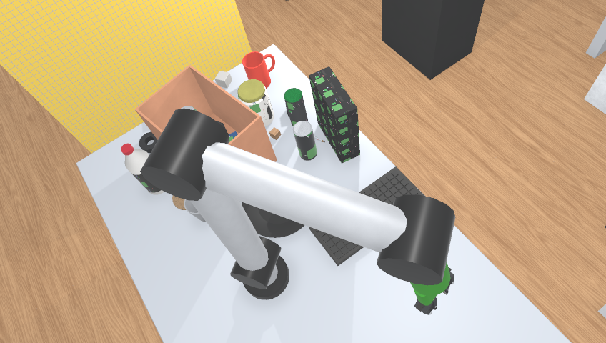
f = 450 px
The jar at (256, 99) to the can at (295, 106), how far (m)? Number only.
0.11
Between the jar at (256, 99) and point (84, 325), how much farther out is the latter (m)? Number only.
0.74
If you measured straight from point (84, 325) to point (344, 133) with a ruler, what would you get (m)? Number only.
1.61
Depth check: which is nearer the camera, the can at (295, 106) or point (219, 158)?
point (219, 158)
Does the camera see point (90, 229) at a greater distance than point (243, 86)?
Yes.
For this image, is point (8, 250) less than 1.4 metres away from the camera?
No.
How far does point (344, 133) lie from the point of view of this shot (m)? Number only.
1.19
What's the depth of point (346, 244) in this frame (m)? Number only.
1.16
